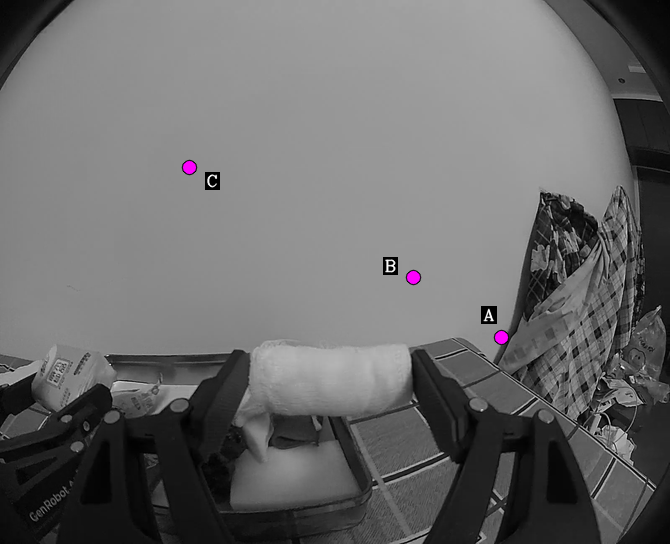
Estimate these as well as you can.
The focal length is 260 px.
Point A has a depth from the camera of 19 inches.
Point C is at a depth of 9 inches.
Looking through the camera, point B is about 14 inches away.
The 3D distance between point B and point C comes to 13 inches.
